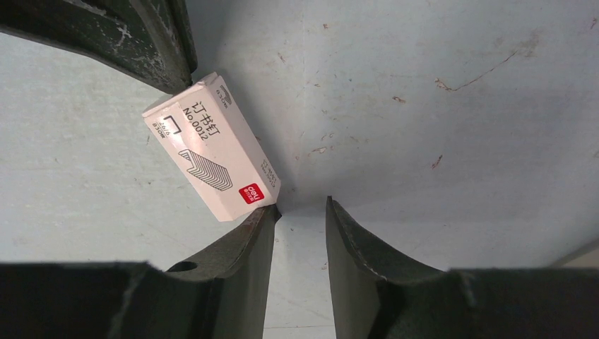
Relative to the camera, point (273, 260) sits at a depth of 17 centimeters.
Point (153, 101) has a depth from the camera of 12 centimeters.
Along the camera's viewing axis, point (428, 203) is 15 centimeters out.
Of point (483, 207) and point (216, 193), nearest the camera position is point (216, 193).
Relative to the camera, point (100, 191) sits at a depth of 14 centimeters.
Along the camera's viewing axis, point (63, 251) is 16 centimeters out.
